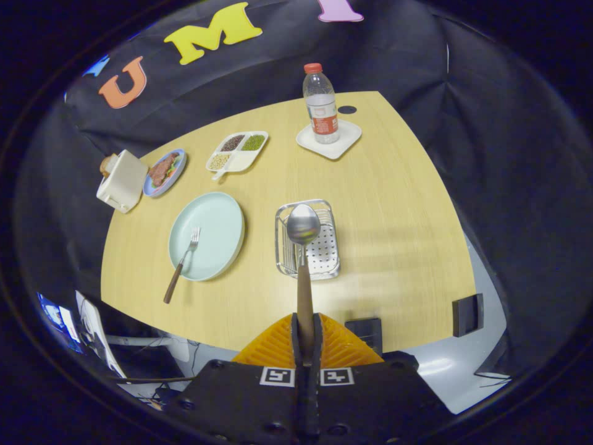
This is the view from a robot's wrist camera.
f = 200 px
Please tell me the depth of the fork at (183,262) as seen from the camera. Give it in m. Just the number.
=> 0.360
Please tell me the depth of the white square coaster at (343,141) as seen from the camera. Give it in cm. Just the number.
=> 42.0
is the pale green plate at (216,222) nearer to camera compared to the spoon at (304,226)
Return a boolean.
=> false
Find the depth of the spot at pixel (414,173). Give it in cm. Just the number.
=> 34.6
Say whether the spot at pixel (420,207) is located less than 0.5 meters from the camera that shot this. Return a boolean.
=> true
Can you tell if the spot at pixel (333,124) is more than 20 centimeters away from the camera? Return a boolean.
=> true
